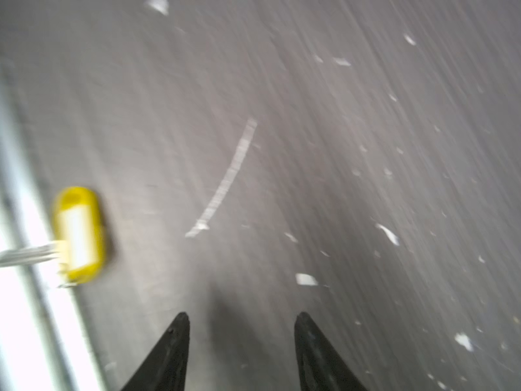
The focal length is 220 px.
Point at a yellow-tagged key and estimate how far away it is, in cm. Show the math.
Pixel: (78, 228)
Edges: (71, 187), (88, 281)
Apparent size = sqrt((88 - 71)^2 + (281 - 187)^2) = 96 px
Actual size ≈ 5.0 cm
Distance = focal length * actual size / apparent size = 220 * 5.0 / 96 = 11.5 cm
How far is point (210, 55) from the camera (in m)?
0.143
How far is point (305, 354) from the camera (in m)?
0.081
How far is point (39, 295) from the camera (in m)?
0.117
